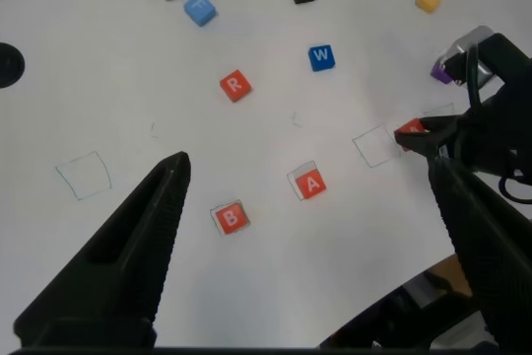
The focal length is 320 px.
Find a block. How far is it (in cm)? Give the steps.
Location: (320, 53)
Edge pixels: (319, 46), (324, 69)
Size in pixels = √((324 - 319)² + (69 - 46)²) = 24 px
Real size ≈ 3.2 cm
Depth = focal length × real size / size in pixels = 320 × 3.2 / 24 = 42.7 cm
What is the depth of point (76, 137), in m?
0.389
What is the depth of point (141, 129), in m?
0.403
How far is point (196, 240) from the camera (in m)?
0.396
